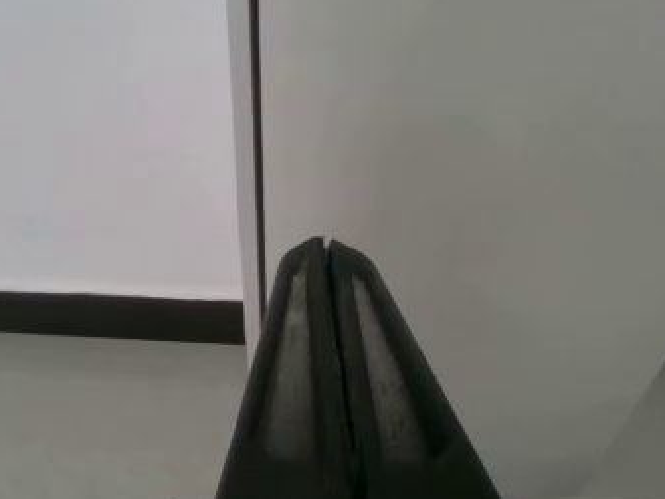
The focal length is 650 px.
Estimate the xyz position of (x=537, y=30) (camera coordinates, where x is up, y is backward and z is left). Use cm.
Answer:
(8.6, -27.2, -8.0)

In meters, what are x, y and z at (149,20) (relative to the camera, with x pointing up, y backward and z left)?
(0.192, -0.548, 0.156)

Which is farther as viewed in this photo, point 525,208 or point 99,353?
point 99,353

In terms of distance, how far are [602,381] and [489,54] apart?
24.4 centimetres

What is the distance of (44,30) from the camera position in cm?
55.1

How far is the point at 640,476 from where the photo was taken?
0.551 metres

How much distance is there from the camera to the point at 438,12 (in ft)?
0.867

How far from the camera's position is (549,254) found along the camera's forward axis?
0.351 m

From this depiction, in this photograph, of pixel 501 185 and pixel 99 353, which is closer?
pixel 501 185

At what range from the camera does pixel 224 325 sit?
0.778 metres

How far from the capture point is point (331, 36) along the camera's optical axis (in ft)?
0.879

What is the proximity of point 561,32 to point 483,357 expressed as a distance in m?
0.202

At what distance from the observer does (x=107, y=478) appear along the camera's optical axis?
2.172 feet

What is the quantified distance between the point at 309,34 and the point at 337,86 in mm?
25

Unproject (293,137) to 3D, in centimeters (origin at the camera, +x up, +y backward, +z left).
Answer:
(5.0, -29.7, 1.8)

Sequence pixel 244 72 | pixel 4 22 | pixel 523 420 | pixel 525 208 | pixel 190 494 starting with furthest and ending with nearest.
pixel 190 494
pixel 4 22
pixel 523 420
pixel 525 208
pixel 244 72

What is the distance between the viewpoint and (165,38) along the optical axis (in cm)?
55.8

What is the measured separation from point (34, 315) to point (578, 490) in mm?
625

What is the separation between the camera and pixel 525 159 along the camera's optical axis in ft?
1.020

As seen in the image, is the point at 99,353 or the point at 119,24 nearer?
the point at 119,24

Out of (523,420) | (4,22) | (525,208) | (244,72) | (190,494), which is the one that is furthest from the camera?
(190,494)

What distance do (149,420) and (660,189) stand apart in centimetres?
58.0

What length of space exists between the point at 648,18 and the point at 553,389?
0.790 ft
